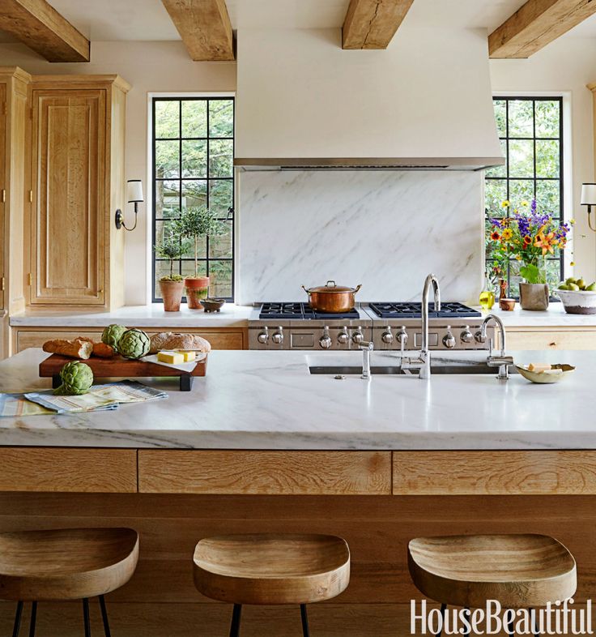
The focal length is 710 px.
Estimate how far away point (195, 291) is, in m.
4.723
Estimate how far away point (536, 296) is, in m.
4.594
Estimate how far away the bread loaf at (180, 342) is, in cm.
249.4
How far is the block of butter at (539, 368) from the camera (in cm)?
243.4
